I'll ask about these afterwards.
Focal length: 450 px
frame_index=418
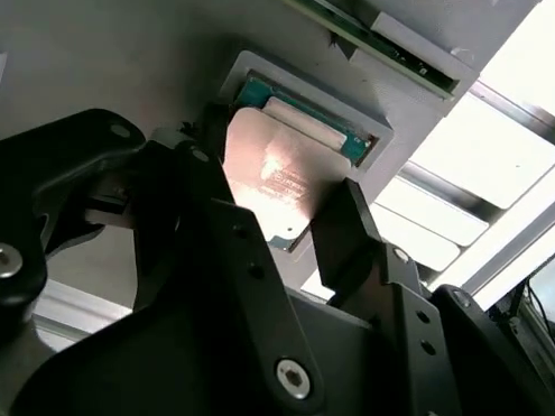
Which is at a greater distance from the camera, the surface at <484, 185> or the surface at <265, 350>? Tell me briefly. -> Looks like the surface at <484, 185>.
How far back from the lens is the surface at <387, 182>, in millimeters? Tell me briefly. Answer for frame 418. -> 173 millimeters from the camera.
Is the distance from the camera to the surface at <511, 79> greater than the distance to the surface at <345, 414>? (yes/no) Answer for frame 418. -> yes
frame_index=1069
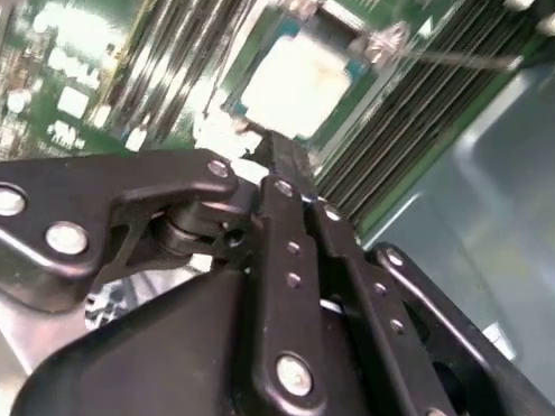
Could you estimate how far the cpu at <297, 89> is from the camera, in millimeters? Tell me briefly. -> Looks like 218 millimeters.
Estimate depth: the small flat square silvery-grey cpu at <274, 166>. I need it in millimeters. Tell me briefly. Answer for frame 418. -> Maybe 143 millimeters.
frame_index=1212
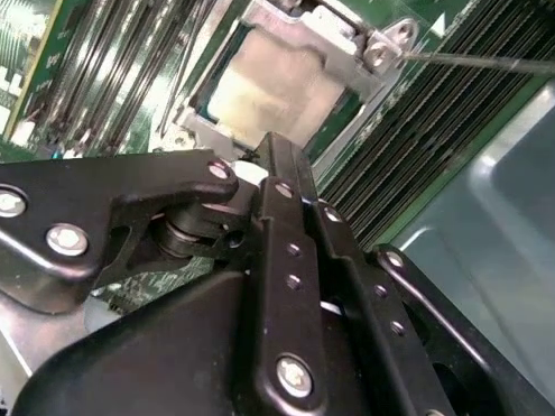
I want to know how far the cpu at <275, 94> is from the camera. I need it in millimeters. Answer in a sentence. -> The camera is 170 millimeters from the cpu at <275, 94>.
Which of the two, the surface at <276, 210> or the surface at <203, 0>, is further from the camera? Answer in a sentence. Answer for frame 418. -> I'd go with the surface at <276, 210>.
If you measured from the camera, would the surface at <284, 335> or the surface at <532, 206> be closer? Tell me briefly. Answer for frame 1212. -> The surface at <284, 335>.
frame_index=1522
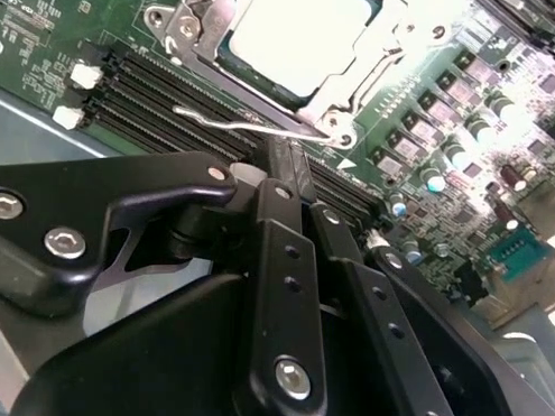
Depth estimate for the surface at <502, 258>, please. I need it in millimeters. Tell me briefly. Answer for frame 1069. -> Depth: 190 millimeters.
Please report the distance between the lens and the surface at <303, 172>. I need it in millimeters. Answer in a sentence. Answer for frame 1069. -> The camera is 150 millimeters from the surface at <303, 172>.
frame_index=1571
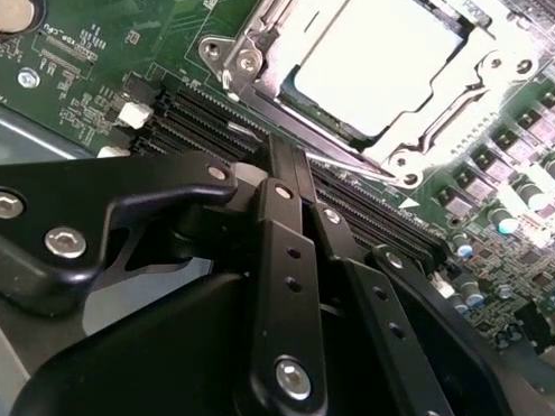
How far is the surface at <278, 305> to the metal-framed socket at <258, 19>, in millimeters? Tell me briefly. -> About 102 millimeters apart.
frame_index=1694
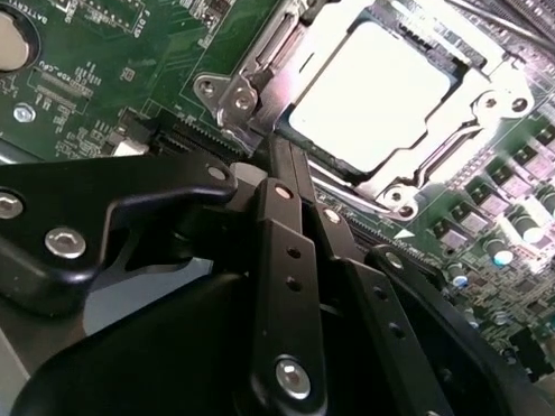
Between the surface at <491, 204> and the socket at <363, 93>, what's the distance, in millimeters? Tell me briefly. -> Looks like 70 millimeters.
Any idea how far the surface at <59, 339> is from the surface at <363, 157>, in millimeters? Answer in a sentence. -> That's roughly 121 millimeters.
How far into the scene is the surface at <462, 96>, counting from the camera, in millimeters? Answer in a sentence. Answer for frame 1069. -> The depth is 231 millimeters.
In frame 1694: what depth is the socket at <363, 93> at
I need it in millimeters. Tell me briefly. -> Approximately 148 millimeters.
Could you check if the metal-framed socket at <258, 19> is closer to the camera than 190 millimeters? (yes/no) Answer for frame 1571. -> yes
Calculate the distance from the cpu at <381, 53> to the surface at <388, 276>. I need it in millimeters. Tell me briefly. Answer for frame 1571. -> Approximately 76 millimeters.
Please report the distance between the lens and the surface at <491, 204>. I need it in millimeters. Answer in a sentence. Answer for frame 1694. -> It's roughly 176 millimeters from the lens.
